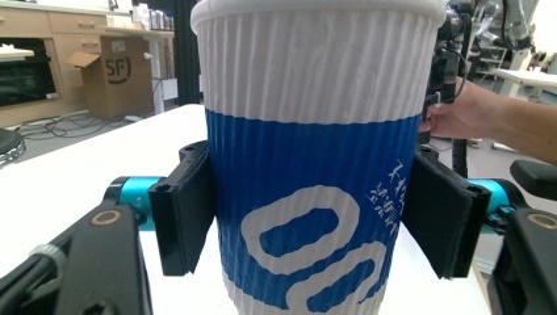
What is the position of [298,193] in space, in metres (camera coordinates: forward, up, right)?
(0.064, -0.008, 0.005)

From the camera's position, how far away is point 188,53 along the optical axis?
4.305 ft

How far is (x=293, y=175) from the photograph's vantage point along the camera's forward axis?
6.2 cm

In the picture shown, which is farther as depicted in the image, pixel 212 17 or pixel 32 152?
pixel 32 152

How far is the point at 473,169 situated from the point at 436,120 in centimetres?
198.4

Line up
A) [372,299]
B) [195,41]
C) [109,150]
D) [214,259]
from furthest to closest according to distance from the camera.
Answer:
[195,41] > [109,150] > [214,259] > [372,299]

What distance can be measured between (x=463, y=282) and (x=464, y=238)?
22.8 centimetres

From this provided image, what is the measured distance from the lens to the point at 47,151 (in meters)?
1.75

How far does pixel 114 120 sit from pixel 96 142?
216.2 cm

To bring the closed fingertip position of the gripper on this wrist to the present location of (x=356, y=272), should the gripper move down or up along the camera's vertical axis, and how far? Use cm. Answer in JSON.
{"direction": "down", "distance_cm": 2.3}

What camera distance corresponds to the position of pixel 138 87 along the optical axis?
7.972 feet

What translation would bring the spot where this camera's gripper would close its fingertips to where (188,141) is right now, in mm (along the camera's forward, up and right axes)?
(367, 32, -161)

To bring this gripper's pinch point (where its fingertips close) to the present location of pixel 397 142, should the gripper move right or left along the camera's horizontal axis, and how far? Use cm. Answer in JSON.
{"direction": "right", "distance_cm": 1.8}

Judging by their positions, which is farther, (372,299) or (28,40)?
(28,40)

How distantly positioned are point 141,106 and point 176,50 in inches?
54.81

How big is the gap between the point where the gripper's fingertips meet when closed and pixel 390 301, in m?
0.17

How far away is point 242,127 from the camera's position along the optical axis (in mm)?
65

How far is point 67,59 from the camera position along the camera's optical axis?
2.14 meters

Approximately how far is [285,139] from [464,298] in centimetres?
25.3

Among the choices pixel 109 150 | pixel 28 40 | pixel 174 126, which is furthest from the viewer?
pixel 28 40

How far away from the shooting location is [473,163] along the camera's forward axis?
6.723 feet

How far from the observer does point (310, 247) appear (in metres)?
0.07

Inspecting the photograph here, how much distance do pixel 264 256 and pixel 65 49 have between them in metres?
2.91

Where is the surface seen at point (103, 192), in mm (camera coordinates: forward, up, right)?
(322, -41, -199)

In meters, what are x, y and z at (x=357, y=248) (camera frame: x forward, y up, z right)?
(0.070, -0.023, 0.020)

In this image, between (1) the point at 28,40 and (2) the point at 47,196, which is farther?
(1) the point at 28,40

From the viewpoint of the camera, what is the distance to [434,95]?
0.25 metres
